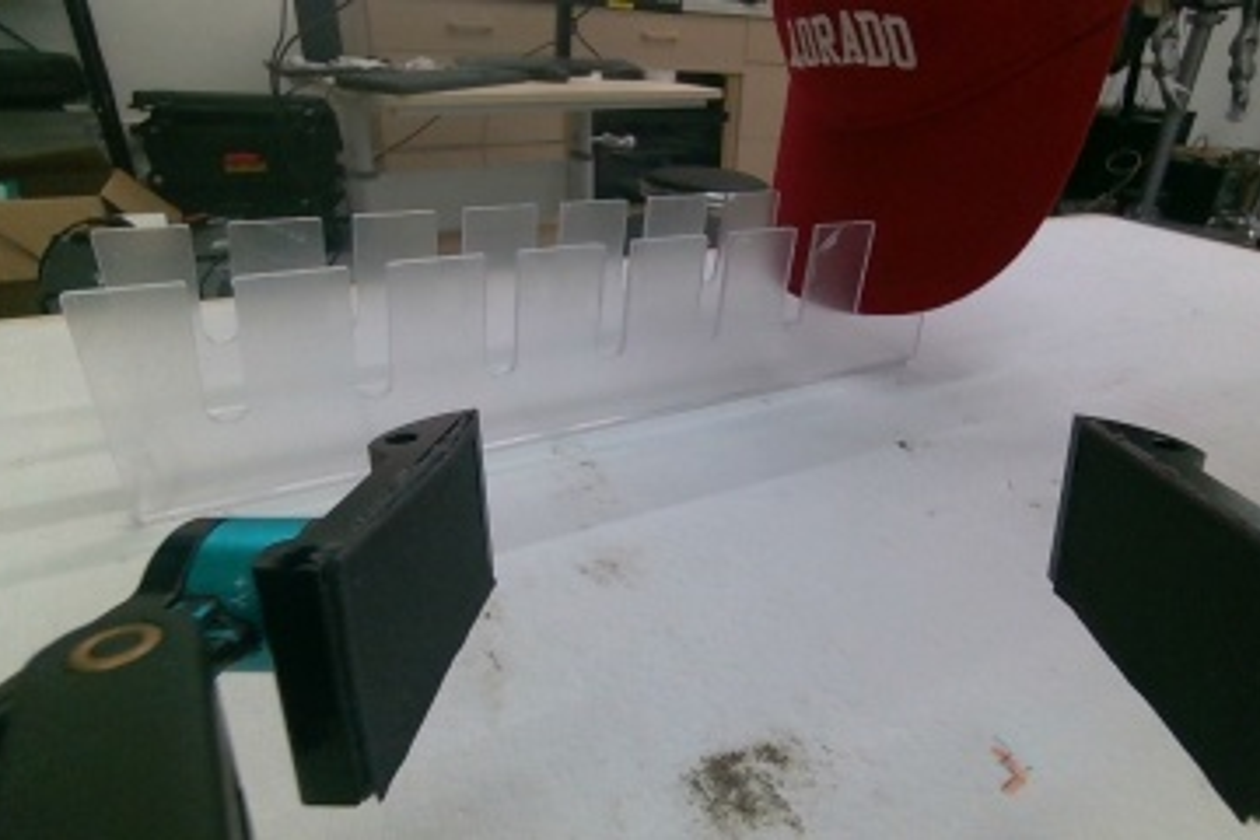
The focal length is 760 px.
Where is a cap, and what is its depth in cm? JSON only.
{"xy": [946, 89], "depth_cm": 26.8}
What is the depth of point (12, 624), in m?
0.18
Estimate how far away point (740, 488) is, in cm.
24.9
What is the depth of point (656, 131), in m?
2.59
